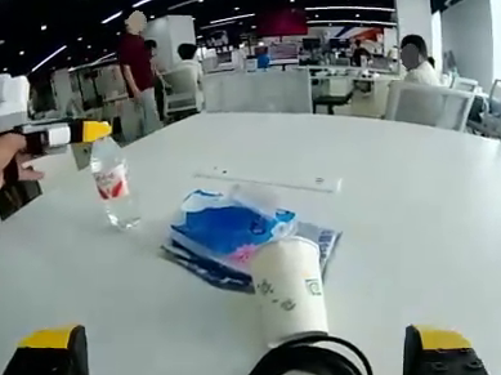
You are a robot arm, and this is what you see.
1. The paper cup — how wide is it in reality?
about 5cm
